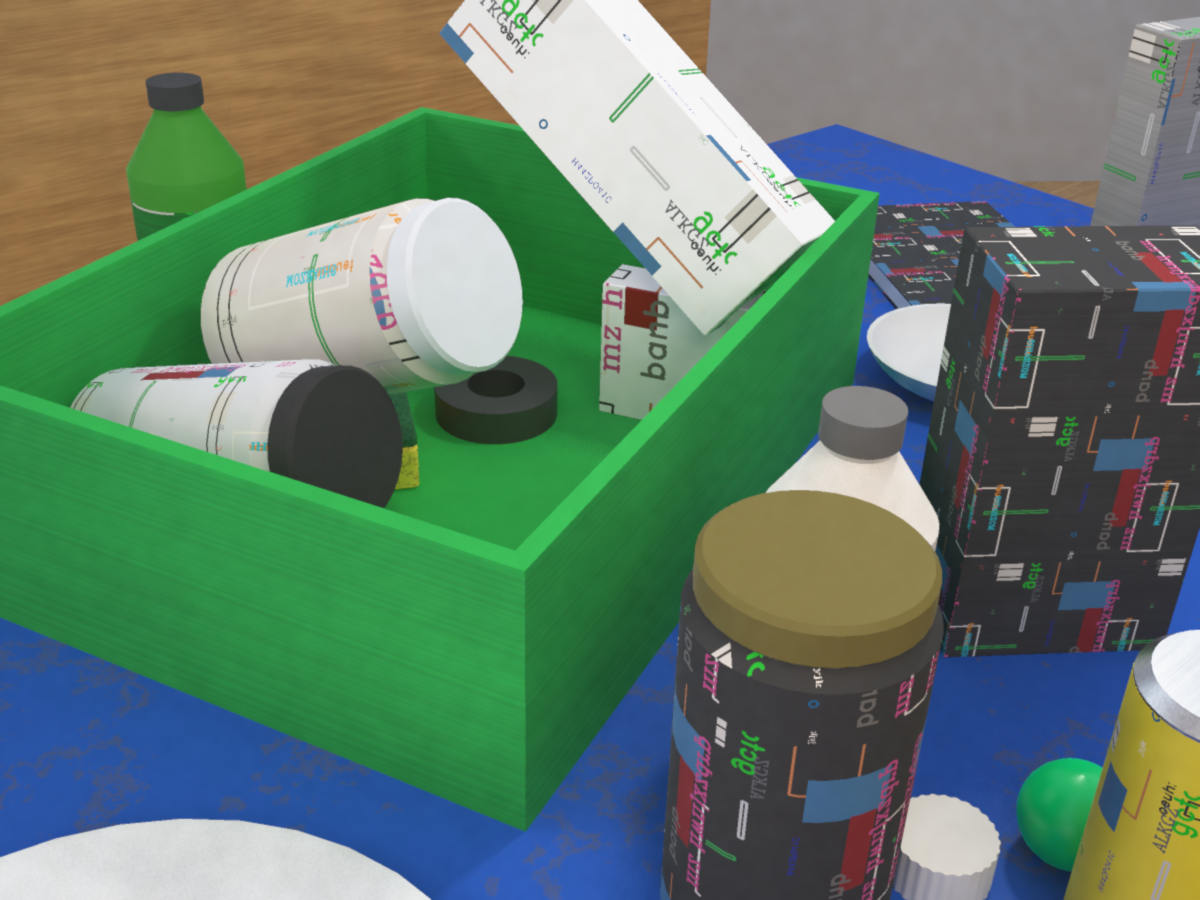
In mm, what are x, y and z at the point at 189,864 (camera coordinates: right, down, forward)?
(-142, 143, 470)

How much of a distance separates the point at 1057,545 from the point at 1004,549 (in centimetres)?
2.3

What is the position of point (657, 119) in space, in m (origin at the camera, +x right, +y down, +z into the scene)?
(0.029, -0.165, 0.677)

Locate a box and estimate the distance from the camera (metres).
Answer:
(1066,438), 0.542 metres

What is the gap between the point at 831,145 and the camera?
119.0 cm

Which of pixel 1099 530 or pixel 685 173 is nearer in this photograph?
pixel 1099 530

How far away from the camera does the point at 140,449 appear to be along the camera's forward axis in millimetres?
505

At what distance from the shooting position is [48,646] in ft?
1.932

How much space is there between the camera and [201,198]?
2.496ft

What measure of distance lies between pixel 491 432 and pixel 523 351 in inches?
4.40

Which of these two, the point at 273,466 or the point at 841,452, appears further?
the point at 273,466

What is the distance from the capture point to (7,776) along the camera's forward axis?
1.715ft

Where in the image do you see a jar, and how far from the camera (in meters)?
[799, 700], 0.378 meters

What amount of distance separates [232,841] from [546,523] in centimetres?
15.7

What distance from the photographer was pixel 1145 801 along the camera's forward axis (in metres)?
0.389

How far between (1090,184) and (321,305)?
11.416 ft

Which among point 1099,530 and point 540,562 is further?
point 1099,530

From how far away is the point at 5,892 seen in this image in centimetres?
45.6

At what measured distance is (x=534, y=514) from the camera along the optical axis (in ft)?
2.232
